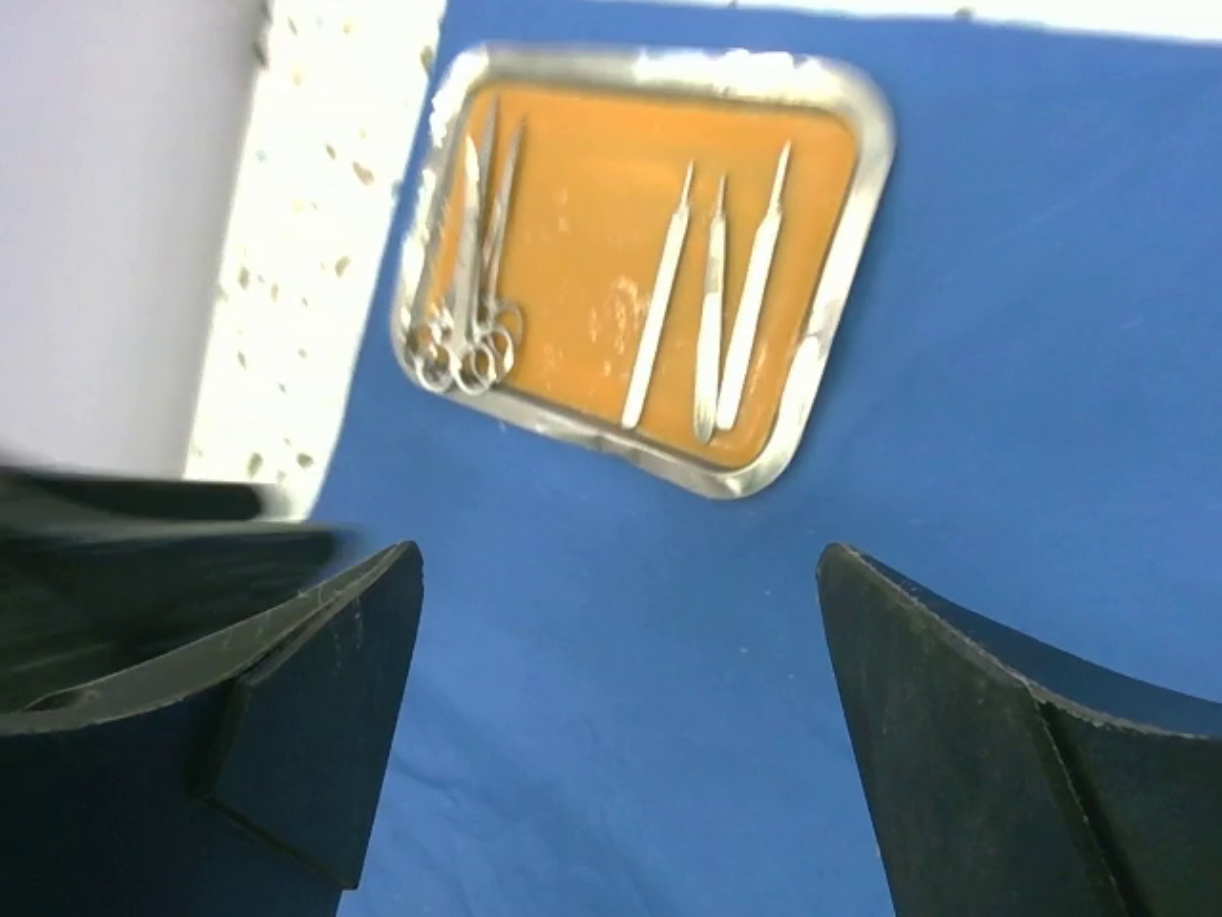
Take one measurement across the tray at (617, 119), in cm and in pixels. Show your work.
Physical size ≈ 19.2 cm
Opposite edges: (562, 440), (687, 51)
Size in pixels = √((687 − 562)² + (440 − 51)²) = 409 px
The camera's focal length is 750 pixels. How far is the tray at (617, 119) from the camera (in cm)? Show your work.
Depth = focal length × physical size / size in pixels = 750 × 19.2 / 409 = 35.2 cm
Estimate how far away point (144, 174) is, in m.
0.540
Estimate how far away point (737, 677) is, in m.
0.334
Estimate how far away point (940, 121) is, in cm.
28.9
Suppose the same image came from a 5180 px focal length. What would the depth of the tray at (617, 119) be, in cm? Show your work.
Depth = focal length × physical size / size in pixels = 5180 × 19.2 / 409 = 243.2 cm
